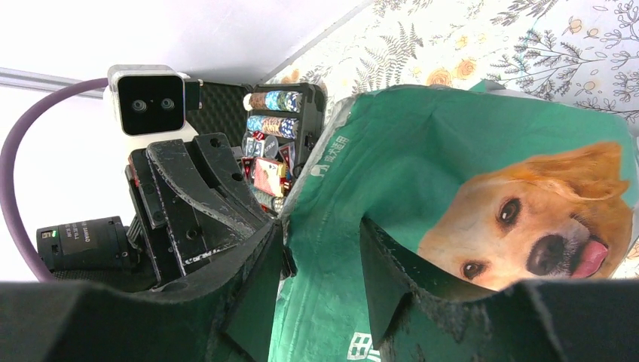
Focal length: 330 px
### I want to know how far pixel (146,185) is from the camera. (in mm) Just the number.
196

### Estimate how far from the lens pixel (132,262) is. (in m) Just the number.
0.24

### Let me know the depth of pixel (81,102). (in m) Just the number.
0.76

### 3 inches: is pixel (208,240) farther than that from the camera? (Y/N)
Y.

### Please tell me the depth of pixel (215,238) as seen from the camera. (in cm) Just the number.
18

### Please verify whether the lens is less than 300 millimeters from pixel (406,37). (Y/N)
N.

